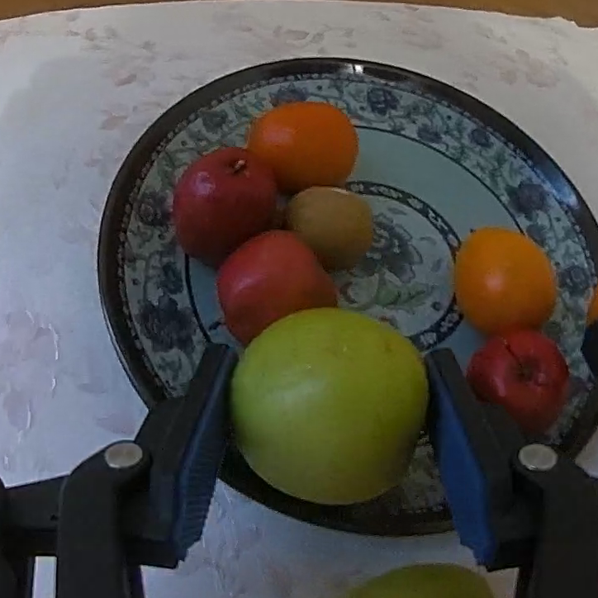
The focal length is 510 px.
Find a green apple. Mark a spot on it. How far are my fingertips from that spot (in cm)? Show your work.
Where the fingertips would meet: at (326, 368), depth ≈ 13.1 cm
Green apple: at (329, 389), depth ≈ 9.4 cm
Forward = object depth - fingertip depth = 9.4 - 13.1 = -3.7 cm
Right of the fingertips ≈ 0.1 cm
Down from the fingertips ≈ -0.6 cm
Distance = √(forward² + right² + down²) = √((-3.7)² + 0.1² + (-0.6)²) = 3.7 cm
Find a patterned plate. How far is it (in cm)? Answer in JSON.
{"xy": [444, 166], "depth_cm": 20.1}
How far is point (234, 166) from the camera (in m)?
0.141
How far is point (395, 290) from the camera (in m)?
0.164
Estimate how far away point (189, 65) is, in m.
0.220
